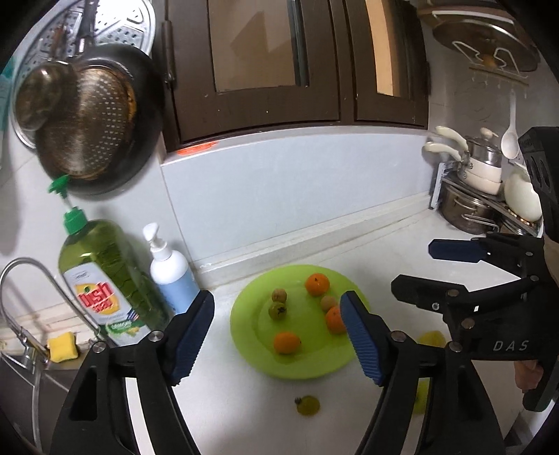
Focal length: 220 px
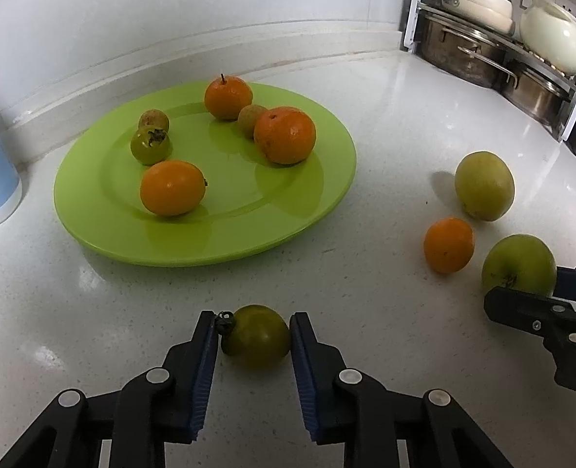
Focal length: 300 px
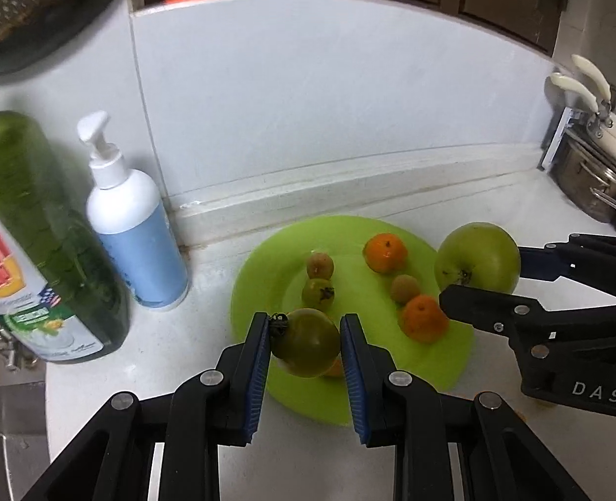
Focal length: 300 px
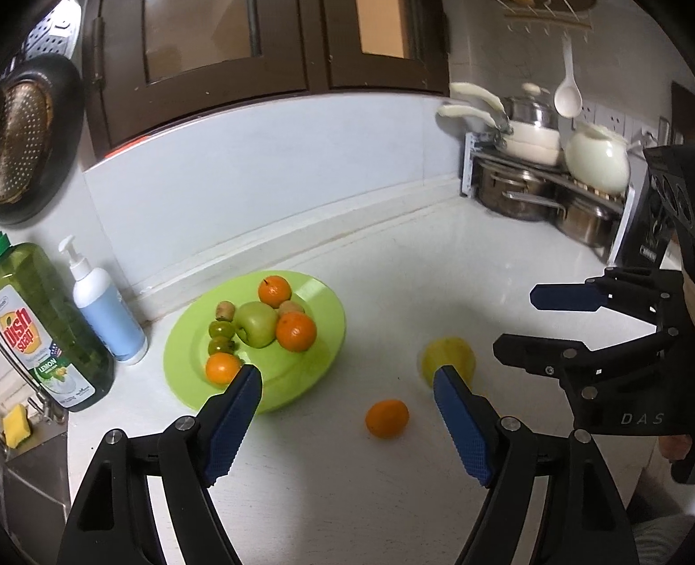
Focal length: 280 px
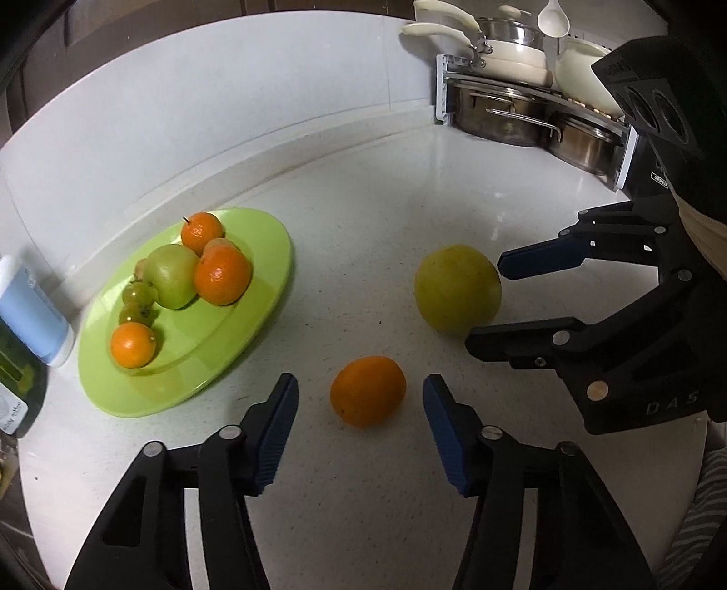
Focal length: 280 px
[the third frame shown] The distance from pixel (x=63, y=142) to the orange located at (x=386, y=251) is 32.1 cm.
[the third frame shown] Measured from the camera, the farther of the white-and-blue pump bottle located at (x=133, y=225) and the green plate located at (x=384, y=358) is the white-and-blue pump bottle.
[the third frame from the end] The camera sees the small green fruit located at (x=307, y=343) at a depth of 10.4 cm.
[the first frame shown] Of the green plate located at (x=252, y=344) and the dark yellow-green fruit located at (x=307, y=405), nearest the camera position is the dark yellow-green fruit.
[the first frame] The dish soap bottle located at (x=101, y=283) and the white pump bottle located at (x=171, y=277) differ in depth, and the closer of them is the dish soap bottle.
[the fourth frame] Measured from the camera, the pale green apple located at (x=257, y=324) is 26.6 cm away.
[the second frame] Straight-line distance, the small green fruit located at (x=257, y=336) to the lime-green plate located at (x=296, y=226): 6.5 cm.
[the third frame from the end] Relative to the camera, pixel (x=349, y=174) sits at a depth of 35.3 cm.
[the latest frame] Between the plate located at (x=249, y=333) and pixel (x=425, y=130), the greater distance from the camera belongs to pixel (x=425, y=130).
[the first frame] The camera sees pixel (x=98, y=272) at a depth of 18.4 cm.
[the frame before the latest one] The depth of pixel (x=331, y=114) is 37.7 cm.
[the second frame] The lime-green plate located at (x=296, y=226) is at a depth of 15.2 cm.
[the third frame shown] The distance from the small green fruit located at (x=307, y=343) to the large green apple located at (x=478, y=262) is 9.3 cm.
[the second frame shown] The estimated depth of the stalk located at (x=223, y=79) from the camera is 22.0 cm.
